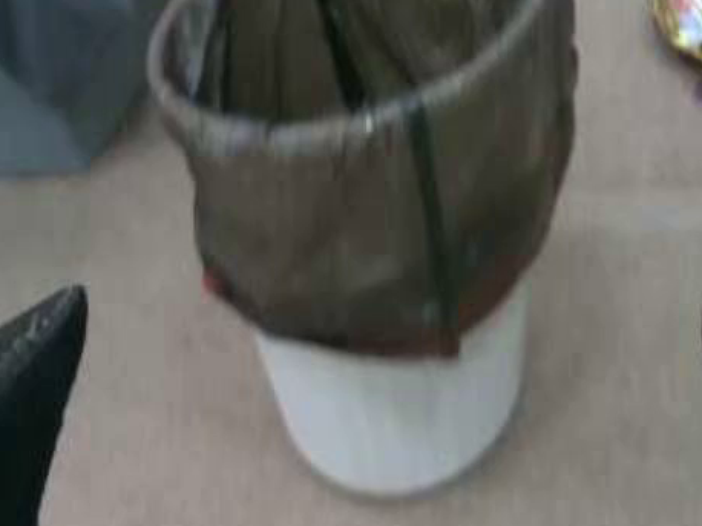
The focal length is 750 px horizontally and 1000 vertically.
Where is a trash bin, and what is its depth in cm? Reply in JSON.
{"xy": [365, 72], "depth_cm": 61.3}
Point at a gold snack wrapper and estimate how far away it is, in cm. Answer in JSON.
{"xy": [681, 11], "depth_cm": 83.8}
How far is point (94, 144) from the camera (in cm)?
96.9
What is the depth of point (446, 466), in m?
0.535
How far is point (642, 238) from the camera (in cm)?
66.4
